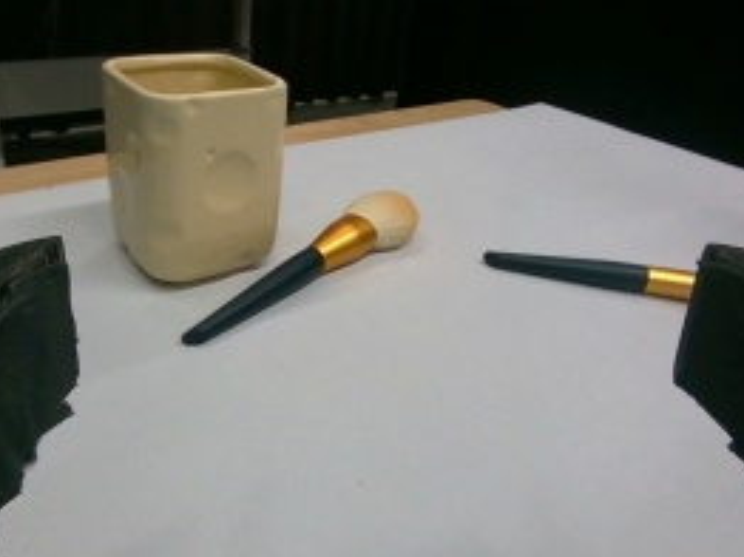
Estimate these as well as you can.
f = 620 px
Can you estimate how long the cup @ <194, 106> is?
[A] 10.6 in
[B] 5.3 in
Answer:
[B]
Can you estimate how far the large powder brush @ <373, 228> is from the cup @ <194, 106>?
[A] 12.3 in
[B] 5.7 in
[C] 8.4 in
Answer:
[B]
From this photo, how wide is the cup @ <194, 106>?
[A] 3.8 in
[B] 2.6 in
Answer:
[A]
